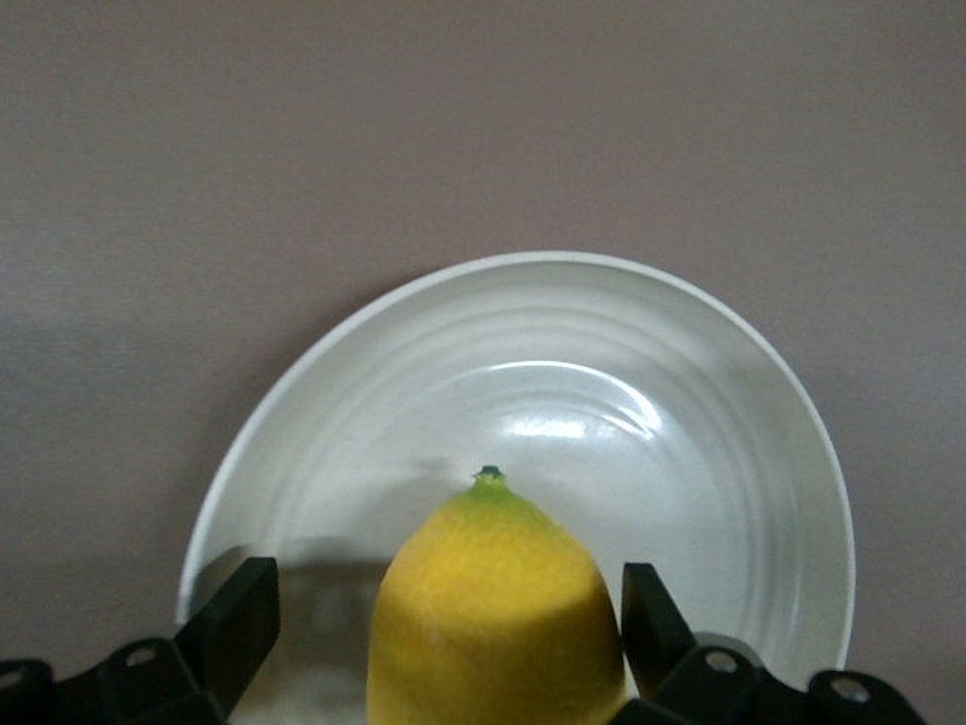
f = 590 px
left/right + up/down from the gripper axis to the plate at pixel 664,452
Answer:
Go 0.07m right and 0.03m up.
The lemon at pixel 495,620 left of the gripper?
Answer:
no
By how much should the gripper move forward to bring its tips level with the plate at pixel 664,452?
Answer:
Roughly 0.02m.
